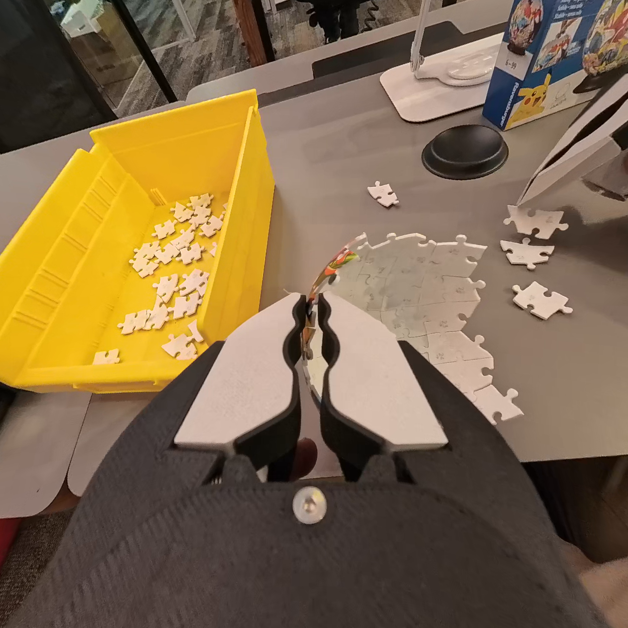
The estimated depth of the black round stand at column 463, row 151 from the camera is 30.8 centimeters.
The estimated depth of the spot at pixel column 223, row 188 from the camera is 37.6 centimeters.
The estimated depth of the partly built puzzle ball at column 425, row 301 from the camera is 18.3 centimeters.
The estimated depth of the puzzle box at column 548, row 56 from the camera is 27.1 centimeters.
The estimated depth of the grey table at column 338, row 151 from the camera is 37.8 centimeters.
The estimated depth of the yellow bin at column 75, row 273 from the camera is 28.3 centimeters.
